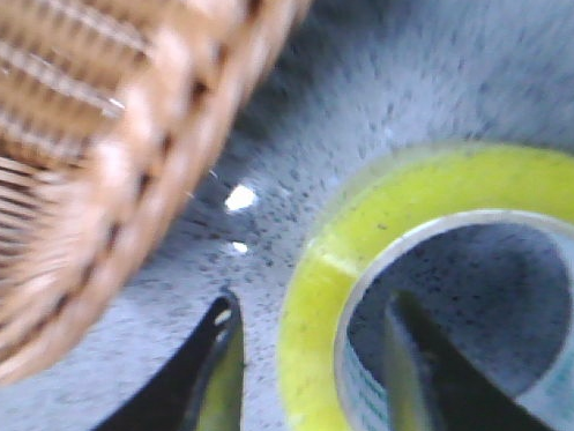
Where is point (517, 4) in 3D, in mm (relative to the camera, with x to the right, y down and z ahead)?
(75, -69, 179)

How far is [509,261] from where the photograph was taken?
0.635 ft

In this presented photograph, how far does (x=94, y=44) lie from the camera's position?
185 millimetres

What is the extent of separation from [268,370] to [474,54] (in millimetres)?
132

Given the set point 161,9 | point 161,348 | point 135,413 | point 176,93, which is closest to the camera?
point 135,413

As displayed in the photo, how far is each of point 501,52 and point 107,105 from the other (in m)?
0.131

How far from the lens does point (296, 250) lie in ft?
0.661

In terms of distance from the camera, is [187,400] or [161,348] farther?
[161,348]

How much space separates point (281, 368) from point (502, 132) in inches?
4.16

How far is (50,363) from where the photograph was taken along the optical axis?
0.146m

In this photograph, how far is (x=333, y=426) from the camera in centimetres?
16.0

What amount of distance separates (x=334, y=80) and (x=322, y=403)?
0.336 feet

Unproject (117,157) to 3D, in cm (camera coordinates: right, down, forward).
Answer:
(-4.0, -1.4, 13.4)

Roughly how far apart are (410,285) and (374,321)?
0.018 meters

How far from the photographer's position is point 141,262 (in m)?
0.140

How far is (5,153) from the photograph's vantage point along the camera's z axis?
190 mm

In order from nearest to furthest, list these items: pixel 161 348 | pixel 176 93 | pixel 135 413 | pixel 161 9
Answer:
pixel 135 413, pixel 176 93, pixel 161 9, pixel 161 348

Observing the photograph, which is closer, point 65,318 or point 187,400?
point 187,400

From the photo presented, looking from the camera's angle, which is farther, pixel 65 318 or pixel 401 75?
pixel 401 75

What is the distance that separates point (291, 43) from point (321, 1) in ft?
0.055

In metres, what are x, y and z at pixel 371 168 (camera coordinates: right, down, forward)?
(0.029, -0.016, 0.194)

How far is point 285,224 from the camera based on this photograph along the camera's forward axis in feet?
0.657

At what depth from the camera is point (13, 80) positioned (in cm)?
18.9
